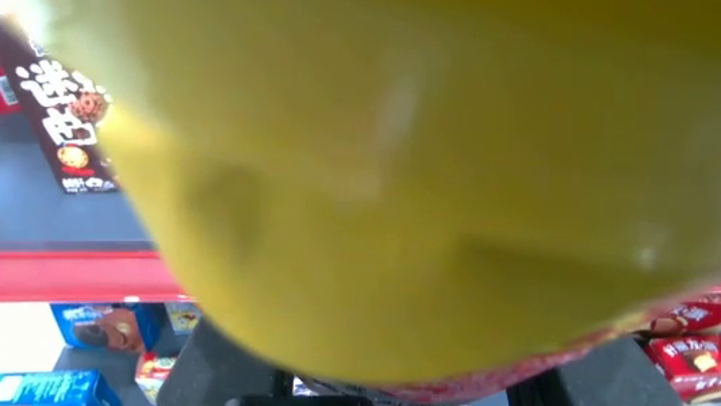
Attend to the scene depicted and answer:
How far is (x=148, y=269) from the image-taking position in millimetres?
324

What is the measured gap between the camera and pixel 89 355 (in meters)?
0.62

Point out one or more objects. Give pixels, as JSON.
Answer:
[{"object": "yellow bag", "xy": [436, 136]}]

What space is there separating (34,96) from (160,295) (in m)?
0.17

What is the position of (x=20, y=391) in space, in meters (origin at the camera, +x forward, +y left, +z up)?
(0.526, 0.415, -0.231)

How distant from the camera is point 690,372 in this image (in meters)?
0.61

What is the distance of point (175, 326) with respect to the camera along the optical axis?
65.0 centimetres

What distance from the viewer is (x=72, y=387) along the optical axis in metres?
0.52

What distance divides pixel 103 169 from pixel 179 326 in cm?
37.3

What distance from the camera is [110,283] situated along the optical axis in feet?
1.05

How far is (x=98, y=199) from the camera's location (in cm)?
35.6

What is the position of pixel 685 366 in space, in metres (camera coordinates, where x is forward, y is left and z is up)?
(0.618, -0.454, -0.228)

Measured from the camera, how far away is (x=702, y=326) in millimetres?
698
